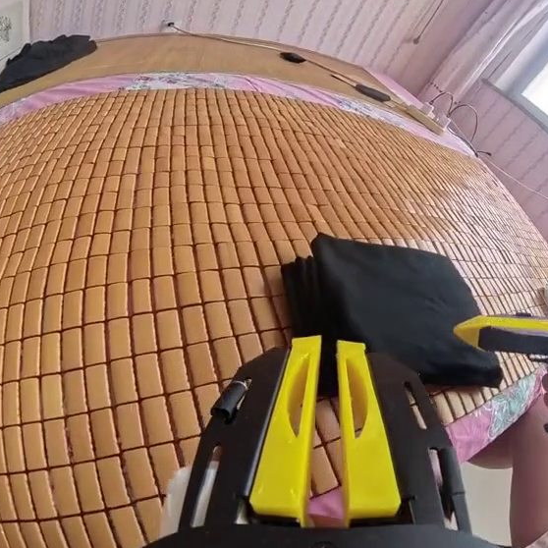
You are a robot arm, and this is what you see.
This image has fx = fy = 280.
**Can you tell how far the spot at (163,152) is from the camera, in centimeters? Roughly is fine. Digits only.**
46

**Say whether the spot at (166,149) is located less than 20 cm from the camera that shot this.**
No

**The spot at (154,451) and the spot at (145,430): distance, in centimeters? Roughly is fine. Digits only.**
2

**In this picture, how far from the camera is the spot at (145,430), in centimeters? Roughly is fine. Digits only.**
21

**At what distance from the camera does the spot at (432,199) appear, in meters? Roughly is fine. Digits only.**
0.59

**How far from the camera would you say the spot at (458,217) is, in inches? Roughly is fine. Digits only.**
23

